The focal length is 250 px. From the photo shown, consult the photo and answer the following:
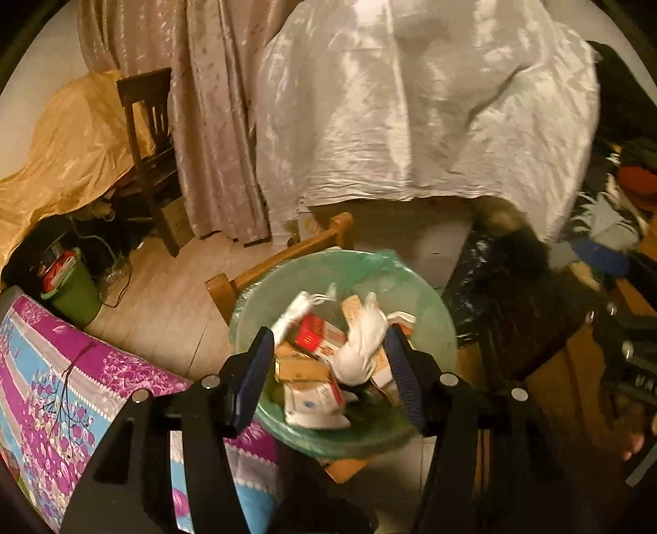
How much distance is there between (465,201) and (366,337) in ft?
1.749

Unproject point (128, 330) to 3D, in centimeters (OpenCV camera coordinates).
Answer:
(-91.9, 26.9, 84.4)

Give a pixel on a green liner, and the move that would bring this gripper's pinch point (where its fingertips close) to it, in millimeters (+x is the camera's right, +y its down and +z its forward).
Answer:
[263, 295], offset (-84, -5, 177)

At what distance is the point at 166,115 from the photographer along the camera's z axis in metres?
0.847

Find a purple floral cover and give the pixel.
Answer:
(62, 370)

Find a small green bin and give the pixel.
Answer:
[78,287]

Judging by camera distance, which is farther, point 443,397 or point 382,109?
point 382,109

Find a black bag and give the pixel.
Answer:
(513,295)

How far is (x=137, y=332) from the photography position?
84.5cm

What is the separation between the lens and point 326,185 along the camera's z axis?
1.498 feet

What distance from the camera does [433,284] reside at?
2.672 feet

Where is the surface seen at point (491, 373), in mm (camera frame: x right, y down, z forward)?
(558, 352, 690)

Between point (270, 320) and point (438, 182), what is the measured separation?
1.413ft

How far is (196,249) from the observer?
1228mm

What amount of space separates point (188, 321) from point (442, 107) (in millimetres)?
1098

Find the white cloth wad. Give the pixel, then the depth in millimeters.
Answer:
(361, 349), 264 millimeters

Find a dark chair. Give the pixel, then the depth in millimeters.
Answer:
(144, 155), 856 millimeters

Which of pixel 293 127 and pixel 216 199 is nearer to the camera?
pixel 293 127

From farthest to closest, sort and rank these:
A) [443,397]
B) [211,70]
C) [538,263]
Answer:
1. [211,70]
2. [538,263]
3. [443,397]

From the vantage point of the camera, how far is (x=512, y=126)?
0.381 metres

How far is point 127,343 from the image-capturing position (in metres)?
0.799

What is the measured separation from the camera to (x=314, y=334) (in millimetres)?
291

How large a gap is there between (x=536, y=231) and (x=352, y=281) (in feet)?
1.395
